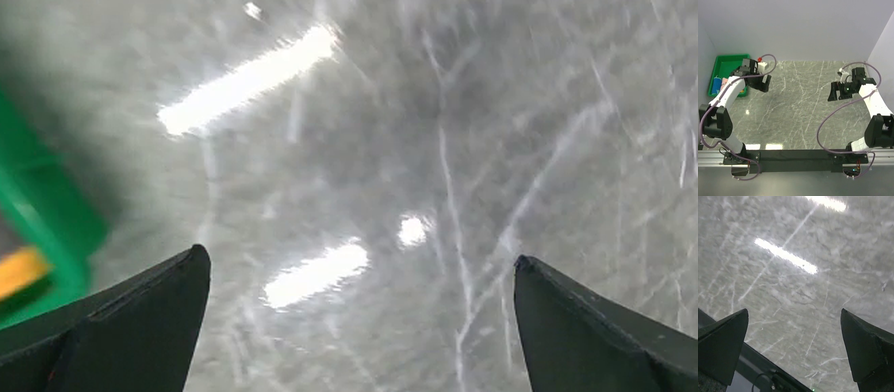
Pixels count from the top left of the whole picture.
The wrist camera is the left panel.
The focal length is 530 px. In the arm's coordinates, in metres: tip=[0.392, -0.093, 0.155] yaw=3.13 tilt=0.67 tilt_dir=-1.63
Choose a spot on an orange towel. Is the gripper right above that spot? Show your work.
Orange towel: pixel (4, 276)
Where the gripper would land: (361, 181)
Offset right in the image ~ -0.158 m
Offset up in the image ~ -0.034 m
Image right, in the arm's axes = (cos(yaw), sin(yaw)) = (cos(3.13), sin(3.13)) = (-1.000, 0.012)
Image up, in the arm's axes = (-sin(yaw), cos(yaw)) = (-0.012, -1.000)
Move = offset right * image right + offset up * image up = -0.158 * (-1.000, 0.012) + (-0.034) * (-0.012, -1.000) = (0.158, 0.032) m
Target = tip + move = (0.392, -0.093) + (0.158, 0.032) = (0.550, -0.061) m
Length of the move = sqrt(0.158**2 + 0.032**2) = 0.161 m
Lined up (within 0.02 m)? 0.161 >= 0.02, so no
